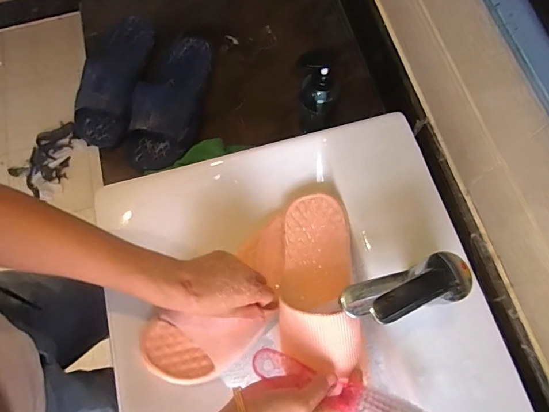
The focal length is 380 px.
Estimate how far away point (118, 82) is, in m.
0.652
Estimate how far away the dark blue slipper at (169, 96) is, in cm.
65.1
